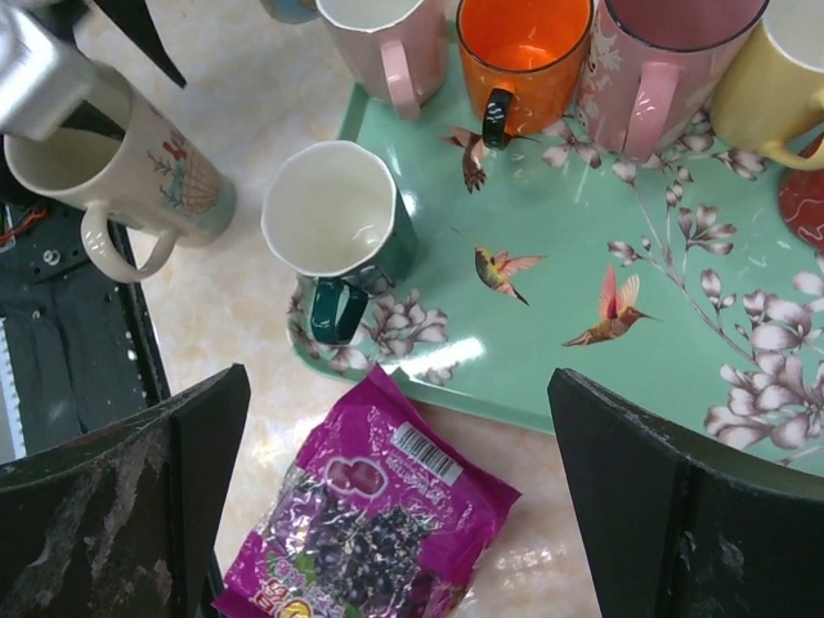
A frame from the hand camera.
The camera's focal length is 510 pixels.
Which should be considered closer to the gripper's fingertips, the mug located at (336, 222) or the tray located at (688, 224)? the mug
Does the purple packet appear to the left or to the right of the tray located at (688, 224) in the frame? left
Compared to the mug, is the purple packet down or up on screen? down
